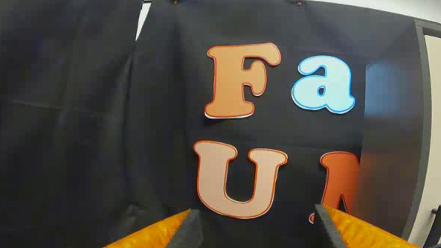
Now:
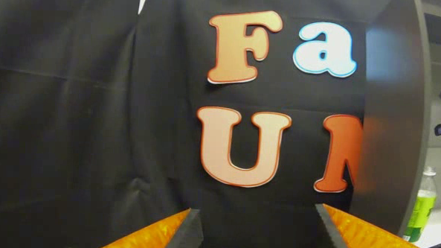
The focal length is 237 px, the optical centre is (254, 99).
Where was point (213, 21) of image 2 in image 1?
[210, 52]
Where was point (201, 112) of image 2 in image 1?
[197, 145]
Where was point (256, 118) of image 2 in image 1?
[252, 154]
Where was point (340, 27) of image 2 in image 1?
[339, 61]
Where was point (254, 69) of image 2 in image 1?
[251, 105]
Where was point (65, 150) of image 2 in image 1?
[62, 183]
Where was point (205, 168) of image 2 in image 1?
[201, 200]
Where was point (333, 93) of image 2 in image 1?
[331, 130]
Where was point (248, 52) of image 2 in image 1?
[246, 86]
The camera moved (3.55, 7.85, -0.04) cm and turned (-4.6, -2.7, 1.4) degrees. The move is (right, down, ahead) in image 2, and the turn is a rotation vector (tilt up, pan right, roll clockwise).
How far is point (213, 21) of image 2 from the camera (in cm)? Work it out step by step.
In image 1: (210, 52)
Lens distortion: too large to triangulate
Depth by eye ~ 94.0 cm
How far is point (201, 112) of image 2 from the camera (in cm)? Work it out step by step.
In image 1: (197, 145)
Lens distortion: too large to triangulate
Depth by eye ~ 90.8 cm
